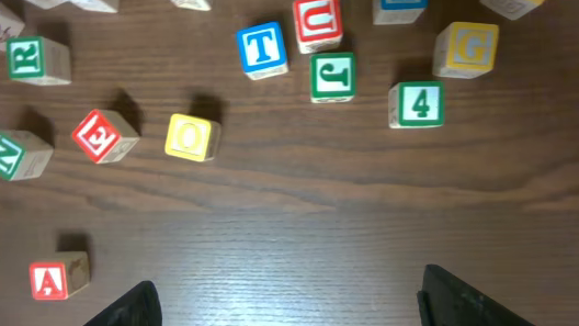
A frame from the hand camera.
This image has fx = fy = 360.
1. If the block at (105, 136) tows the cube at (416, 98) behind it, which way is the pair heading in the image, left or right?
left
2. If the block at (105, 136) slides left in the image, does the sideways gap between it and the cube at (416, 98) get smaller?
no
